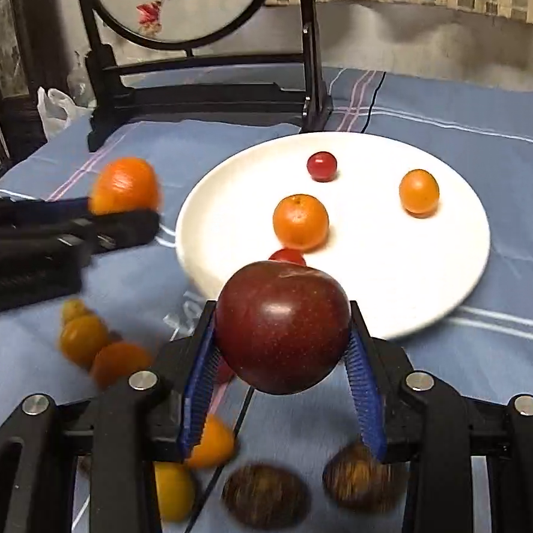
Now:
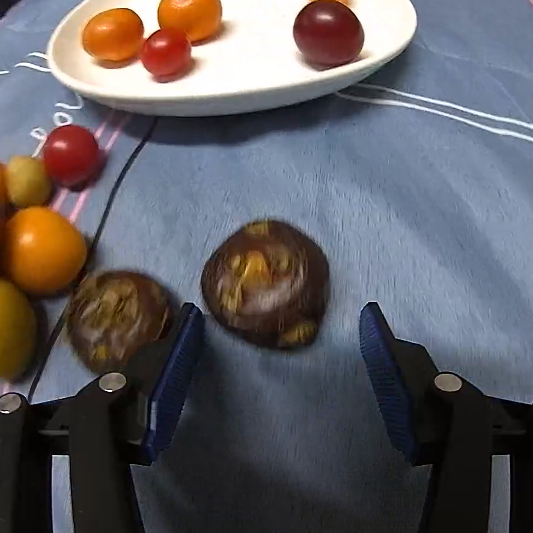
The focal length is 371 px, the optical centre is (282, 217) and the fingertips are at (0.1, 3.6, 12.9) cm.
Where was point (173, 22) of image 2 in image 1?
[290, 234]
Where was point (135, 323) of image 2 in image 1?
[277, 498]
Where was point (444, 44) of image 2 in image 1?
[509, 241]
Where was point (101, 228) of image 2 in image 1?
[240, 422]
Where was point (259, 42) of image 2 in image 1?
[361, 250]
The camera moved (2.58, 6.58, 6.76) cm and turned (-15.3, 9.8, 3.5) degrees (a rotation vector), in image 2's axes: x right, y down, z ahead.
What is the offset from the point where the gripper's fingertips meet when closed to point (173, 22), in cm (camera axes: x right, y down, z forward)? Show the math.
In image 1: (290, 234)
Lens distortion: too large to triangulate
Depth ~ 21.0 cm
Right of the camera ~ -7.1 cm
Down from the camera ~ -12.7 cm
From the fingertips = (right, down, depth) - fingertips = (-7.1, -12.7, 21.0) - (0.1, 3.6, 12.9) = (-7.2, -16.3, 8.1) cm
Would the fingertips close on that exact spot? no
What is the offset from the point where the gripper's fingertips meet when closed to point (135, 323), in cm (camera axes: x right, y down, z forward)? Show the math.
In image 1: (277, 498)
Lens distortion: too large to triangulate
Depth ~ 10.9 cm
Right of the camera ~ -4.7 cm
Down from the camera ~ 3.4 cm
From the fingertips = (right, down, depth) - fingertips = (-4.7, 3.4, 10.9) - (0.1, 3.6, 12.9) = (-4.8, -0.2, -2.0) cm
Would the fingertips close on that exact spot? maybe
